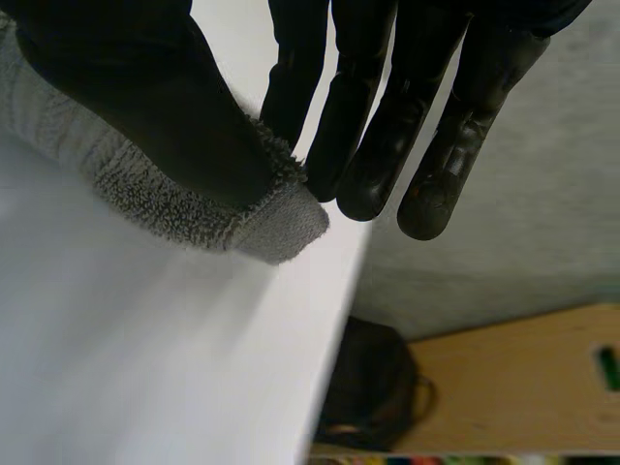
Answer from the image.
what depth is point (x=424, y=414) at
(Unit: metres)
0.879
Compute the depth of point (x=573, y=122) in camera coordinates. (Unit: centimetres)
59.7
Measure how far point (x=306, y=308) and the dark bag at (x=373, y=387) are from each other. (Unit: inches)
26.4
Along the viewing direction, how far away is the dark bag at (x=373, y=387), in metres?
0.872
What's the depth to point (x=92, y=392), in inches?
6.9
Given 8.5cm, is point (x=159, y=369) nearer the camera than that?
no
